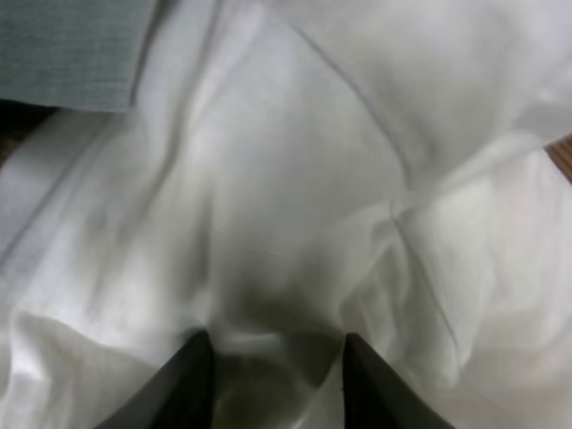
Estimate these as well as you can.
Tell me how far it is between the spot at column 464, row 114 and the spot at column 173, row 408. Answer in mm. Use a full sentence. Measured in 3D, the distance from the spot at column 464, row 114 to the spot at column 173, row 408 is 95 mm.
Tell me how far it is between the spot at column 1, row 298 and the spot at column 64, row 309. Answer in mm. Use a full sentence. Measured in 3D, the distance from the spot at column 1, row 298 to the spot at column 64, row 309 is 13 mm.
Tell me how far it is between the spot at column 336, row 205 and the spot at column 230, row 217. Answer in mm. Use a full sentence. Measured in 3D, the distance from the spot at column 336, row 205 to the spot at column 230, row 217 is 26 mm.
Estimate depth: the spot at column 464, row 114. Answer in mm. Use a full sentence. Relative to the camera, the spot at column 464, row 114 sits at a depth of 101 mm.
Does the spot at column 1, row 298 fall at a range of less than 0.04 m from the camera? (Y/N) N
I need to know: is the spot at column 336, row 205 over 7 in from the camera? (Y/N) N
